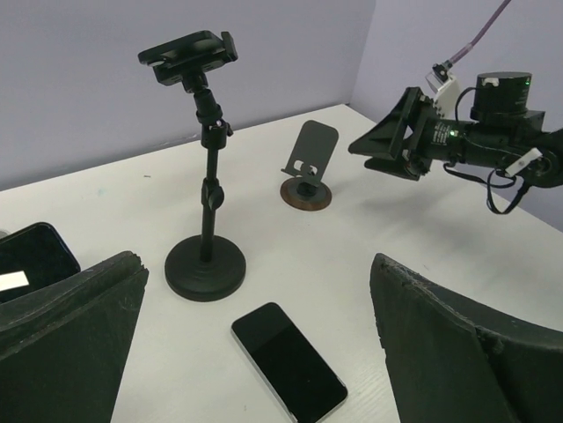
Does the surface at x=10, y=166 or the surface at x=213, y=155 sit farther from the camera? The surface at x=10, y=166.
Does the surface at x=240, y=391 appear deeper in the image than the surface at x=25, y=110? No.
Is it more than 1000 millimeters from the camera to the surface at x=403, y=130? No.
Tell me the distance from the viewpoint to the surface at x=154, y=389. Give it in mm. No need to be exact. Approximately 400 millimeters.
Estimate how far from the lens the surface at x=268, y=307 is. Give it in mm. No need to be exact. Approximately 489 millimeters.
